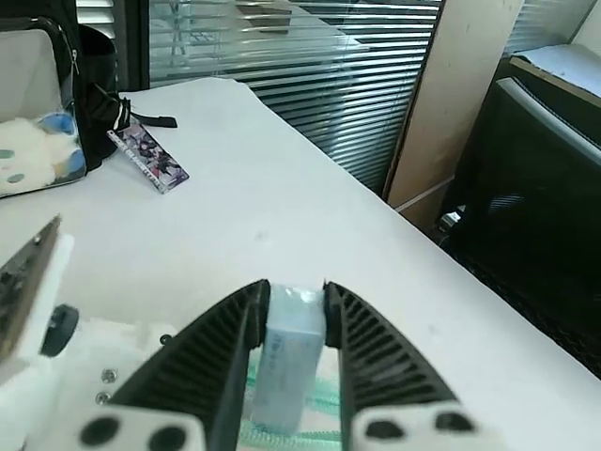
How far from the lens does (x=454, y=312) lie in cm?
49.3

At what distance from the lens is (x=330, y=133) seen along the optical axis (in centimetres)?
114.8

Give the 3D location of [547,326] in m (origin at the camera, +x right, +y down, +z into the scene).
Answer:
(0.364, 0.155, 0.654)

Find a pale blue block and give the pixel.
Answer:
(286,352)

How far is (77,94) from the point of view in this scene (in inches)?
17.93

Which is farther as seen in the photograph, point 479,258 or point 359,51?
point 359,51

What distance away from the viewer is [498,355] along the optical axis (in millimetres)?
461

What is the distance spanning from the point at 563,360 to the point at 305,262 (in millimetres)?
310

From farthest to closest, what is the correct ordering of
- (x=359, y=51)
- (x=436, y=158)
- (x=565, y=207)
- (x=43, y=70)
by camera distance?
(x=436, y=158) → (x=359, y=51) → (x=565, y=207) → (x=43, y=70)

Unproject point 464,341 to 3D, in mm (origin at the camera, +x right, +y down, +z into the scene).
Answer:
(168, 126, 464)

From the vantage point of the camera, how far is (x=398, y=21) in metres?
1.039

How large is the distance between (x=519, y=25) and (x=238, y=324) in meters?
1.538

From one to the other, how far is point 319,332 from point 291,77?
905 mm

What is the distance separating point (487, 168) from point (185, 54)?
556mm

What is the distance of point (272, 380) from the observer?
0.136 meters

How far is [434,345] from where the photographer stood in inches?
17.77

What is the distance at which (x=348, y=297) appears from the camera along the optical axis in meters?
0.129

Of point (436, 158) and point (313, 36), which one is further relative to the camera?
point (436, 158)
